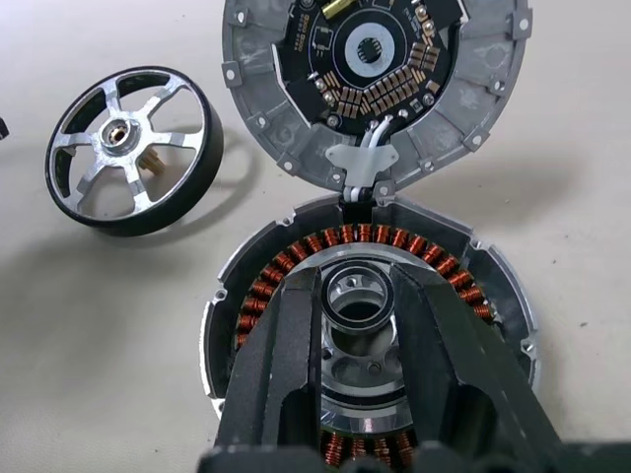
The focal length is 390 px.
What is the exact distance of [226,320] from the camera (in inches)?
4.77

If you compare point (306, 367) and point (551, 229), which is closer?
point (306, 367)

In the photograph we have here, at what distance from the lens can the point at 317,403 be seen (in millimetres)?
66

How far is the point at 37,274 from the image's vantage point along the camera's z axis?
7.08 inches

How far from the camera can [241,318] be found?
124mm

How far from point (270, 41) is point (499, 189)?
11.6 centimetres

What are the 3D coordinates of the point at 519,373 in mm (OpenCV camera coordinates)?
(34, 22, 63)

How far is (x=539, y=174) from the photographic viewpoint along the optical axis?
17.4 cm

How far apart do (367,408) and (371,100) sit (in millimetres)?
94

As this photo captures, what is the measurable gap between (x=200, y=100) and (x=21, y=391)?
0.144 m

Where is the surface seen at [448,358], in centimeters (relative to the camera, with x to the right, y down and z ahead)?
(2.3, 2.0, 6.5)

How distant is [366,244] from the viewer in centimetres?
13.2

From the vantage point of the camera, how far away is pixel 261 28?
118 mm

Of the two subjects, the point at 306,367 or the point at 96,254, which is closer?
the point at 306,367

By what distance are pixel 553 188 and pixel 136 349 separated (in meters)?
0.186

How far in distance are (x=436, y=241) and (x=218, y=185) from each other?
119 millimetres

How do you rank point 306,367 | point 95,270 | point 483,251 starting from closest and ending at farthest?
point 306,367 → point 483,251 → point 95,270

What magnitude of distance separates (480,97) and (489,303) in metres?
0.065

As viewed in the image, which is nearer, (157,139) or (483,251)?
(483,251)

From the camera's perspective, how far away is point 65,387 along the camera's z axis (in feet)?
0.470

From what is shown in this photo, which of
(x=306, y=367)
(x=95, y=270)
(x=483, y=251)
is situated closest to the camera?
(x=306, y=367)

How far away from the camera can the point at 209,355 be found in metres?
0.111

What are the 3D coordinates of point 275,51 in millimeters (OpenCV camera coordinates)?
(-11, -59, 122)
